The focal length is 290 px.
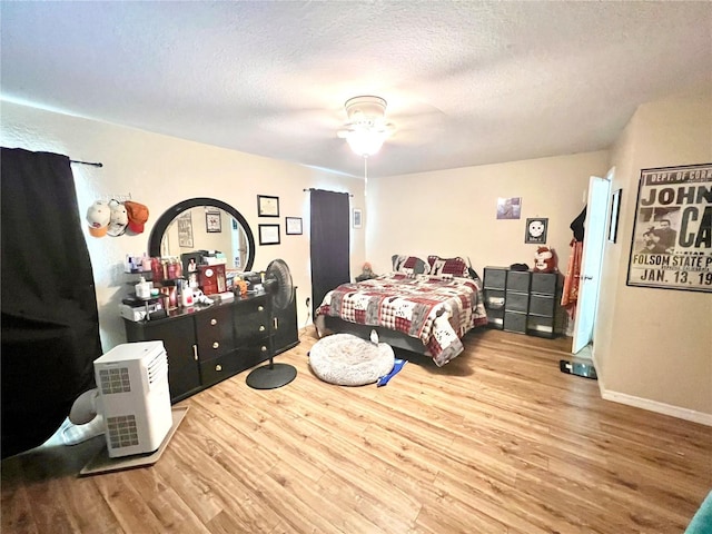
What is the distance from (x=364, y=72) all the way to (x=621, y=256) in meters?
2.30

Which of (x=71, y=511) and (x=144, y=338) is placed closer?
(x=71, y=511)

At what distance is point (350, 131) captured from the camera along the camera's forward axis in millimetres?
2102

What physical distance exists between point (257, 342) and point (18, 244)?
1.88 meters

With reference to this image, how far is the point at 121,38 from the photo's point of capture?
50.4 inches

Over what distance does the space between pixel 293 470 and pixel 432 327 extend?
1707 mm

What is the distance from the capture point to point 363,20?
118cm

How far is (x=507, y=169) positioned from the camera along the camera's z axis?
401cm

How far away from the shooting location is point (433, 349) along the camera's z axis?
284 cm

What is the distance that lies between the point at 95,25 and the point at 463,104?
1.96 m

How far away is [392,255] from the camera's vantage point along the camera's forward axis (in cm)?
520

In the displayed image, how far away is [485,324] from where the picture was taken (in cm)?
383

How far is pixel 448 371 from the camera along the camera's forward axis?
2.90 meters

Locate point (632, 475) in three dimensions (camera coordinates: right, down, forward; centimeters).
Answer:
(157, 118, 166)

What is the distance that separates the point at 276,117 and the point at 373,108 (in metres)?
0.80

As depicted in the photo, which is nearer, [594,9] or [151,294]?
[594,9]

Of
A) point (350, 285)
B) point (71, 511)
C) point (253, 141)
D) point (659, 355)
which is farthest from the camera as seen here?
point (350, 285)

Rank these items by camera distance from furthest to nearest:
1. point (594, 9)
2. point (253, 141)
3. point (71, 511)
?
point (253, 141) → point (71, 511) → point (594, 9)

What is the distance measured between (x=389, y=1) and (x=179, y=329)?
99.2 inches

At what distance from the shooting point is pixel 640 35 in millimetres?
1284

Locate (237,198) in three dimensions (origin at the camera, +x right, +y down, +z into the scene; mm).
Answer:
(-1325, -765, 3283)

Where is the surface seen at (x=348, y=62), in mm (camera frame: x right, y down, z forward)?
(-36, -1025, 1475)
